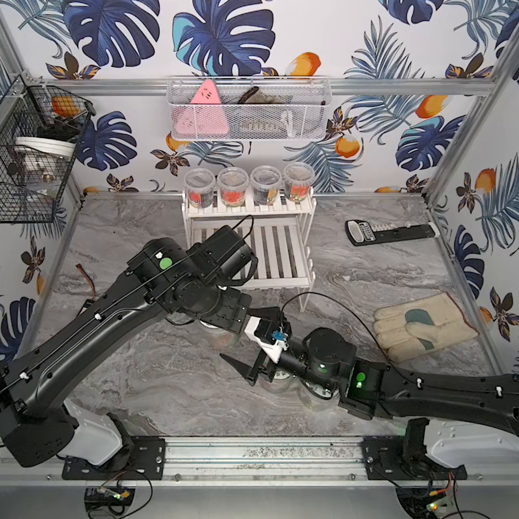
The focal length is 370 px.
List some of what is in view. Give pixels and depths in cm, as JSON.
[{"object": "clear seed container dark seeds", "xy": [266, 179], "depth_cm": 80.9}, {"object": "clear seed container front", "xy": [232, 182], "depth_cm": 79.4}, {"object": "aluminium mounting rail", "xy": [190, 458], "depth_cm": 77.4}, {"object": "black wire basket", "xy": [16, 172], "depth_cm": 94.5}, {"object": "white bowl in basket", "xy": [54, 147], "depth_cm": 81.4}, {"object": "pink triangular packet", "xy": [197, 119], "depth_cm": 89.3}]
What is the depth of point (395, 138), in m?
1.10
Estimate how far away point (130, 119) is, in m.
1.06
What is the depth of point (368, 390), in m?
0.58
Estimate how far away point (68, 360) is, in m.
0.41
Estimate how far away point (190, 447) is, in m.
0.79
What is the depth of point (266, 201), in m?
0.82
